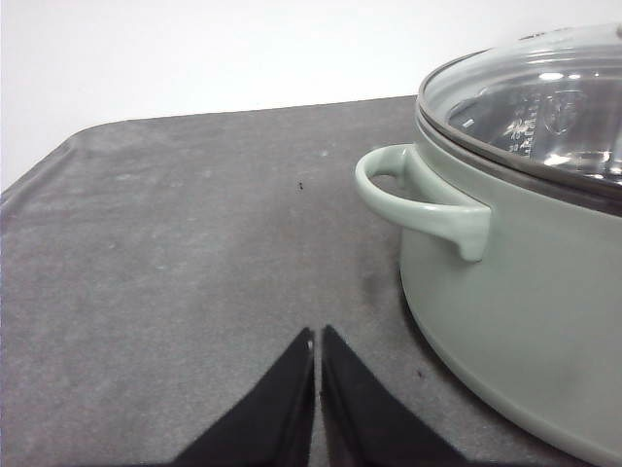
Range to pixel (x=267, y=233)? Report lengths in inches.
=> Depth: 16 in.
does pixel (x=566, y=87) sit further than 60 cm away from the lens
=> No.
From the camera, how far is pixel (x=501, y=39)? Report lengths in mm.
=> About 681 mm from the camera.
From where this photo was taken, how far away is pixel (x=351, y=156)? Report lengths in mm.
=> Depth: 538 mm.
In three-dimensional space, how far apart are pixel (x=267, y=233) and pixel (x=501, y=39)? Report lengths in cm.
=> My estimate is 52 cm.
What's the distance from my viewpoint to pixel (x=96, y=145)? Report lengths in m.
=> The camera is 0.65 m from pixel (x=96, y=145).
